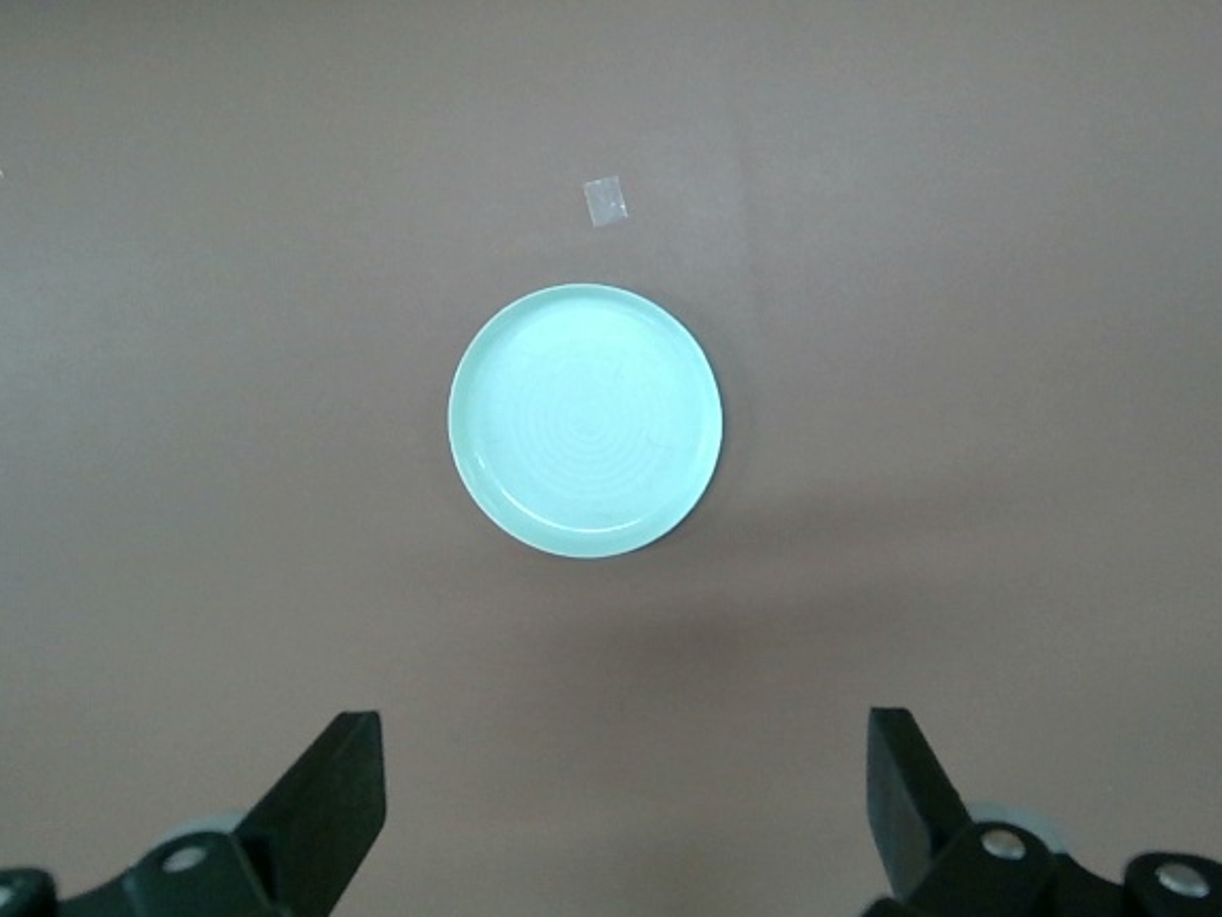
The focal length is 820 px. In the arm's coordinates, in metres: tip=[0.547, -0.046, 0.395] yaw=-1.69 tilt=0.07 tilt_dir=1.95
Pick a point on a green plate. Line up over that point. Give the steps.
Green plate: pixel (583, 392)
Going straight down, the gripper lands at: (699, 439)
Error right in the picture ~ -0.078 m
Error up in the picture ~ 0.032 m
Picture right, in the arm's axes = (cos(yaw), sin(yaw)) = (cos(-1.69), sin(-1.69)) = (-0.119, -0.993)
Picture up, in the arm's axes = (-sin(yaw), cos(yaw)) = (0.993, -0.119)
Move = error right * picture right + error up * picture up = -0.078 * (-0.119, -0.993) + 0.032 * (0.993, -0.119) = (0.041, 0.074) m
New position = tip + move = (0.547, -0.046) + (0.041, 0.074) = (0.588, 0.028) m
Length of the move = sqrt(0.041**2 + 0.074**2) = 0.085 m
Lined up already (within 0.02 m)? 0.085 >= 0.02, so no
